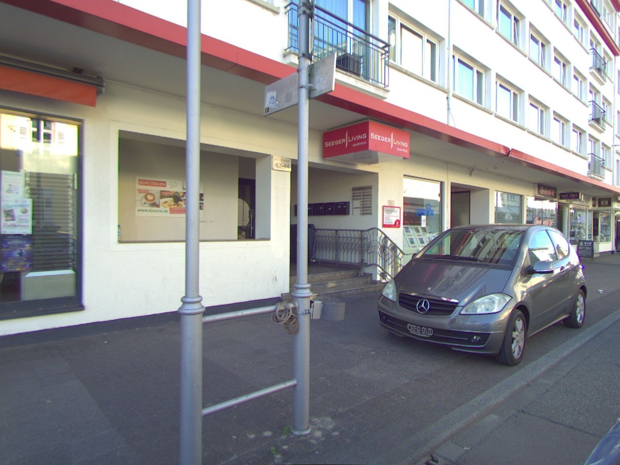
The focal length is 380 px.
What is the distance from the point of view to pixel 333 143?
7430 mm

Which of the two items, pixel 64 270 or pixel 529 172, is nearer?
pixel 64 270

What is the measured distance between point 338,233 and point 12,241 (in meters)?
6.66

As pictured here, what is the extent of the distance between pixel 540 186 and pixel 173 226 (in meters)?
14.5

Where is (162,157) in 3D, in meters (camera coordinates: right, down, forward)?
(-2.93, -1.43, 7.75)

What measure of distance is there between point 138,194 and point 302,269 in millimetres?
3747

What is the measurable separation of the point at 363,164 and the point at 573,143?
625 inches

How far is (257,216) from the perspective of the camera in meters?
7.30

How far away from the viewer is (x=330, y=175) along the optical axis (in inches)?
403

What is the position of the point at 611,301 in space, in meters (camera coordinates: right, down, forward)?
(6.35, 1.40, 7.92)

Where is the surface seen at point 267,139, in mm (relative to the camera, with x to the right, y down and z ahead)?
(-763, -1615, 6928)

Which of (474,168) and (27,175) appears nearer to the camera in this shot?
(27,175)

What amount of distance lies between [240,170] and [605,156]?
23.1m

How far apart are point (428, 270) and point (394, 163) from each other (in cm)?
495

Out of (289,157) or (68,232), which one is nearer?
(68,232)

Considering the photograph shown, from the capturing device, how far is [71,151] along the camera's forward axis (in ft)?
16.9

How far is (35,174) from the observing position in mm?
4906

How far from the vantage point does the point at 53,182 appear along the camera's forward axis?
5.07 m

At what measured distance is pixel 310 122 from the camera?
2.81m

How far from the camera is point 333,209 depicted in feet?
32.9

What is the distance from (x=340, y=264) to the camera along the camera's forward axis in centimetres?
956

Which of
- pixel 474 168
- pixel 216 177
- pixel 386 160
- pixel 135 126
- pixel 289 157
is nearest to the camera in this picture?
pixel 135 126

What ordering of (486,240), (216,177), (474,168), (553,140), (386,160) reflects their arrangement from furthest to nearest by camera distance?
(553,140), (474,168), (386,160), (216,177), (486,240)
